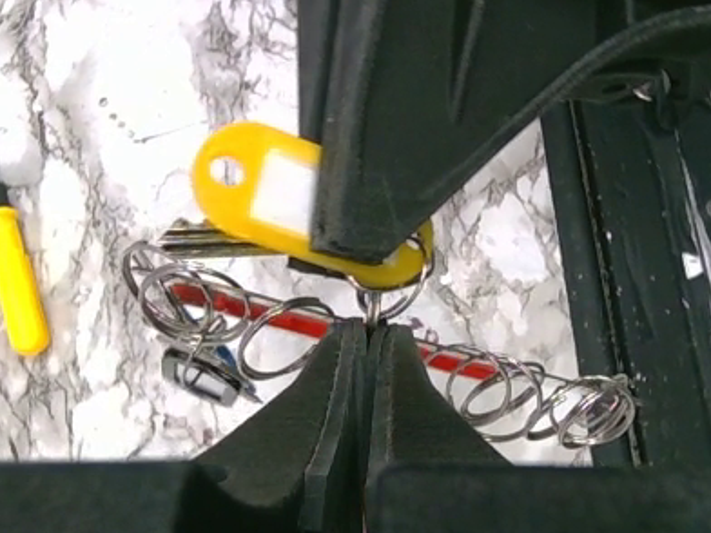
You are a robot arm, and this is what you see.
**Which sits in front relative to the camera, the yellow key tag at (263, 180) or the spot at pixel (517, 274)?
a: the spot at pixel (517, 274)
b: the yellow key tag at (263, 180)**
b

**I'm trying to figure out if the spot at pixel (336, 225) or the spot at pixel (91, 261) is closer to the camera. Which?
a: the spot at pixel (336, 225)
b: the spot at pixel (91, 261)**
a

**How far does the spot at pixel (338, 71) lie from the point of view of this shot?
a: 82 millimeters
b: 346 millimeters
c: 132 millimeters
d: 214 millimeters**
c

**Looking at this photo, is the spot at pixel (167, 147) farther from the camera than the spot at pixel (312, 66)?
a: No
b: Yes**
b

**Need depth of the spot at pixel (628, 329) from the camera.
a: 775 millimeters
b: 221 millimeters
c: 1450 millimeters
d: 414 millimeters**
d

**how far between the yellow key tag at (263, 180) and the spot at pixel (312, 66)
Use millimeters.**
32 millimeters

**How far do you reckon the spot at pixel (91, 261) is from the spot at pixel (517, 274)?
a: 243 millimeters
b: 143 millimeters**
a

